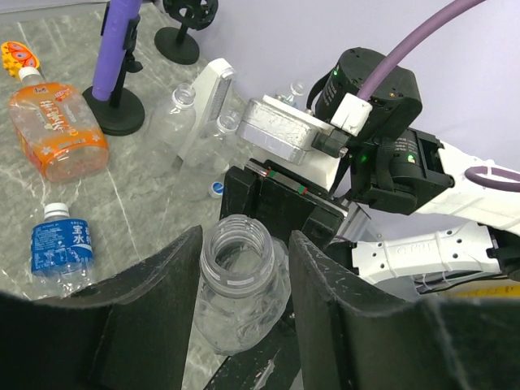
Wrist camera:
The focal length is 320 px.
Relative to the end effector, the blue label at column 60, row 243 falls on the left.
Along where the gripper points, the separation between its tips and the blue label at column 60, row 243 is 13.3 centimetres.
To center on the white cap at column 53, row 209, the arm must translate left.
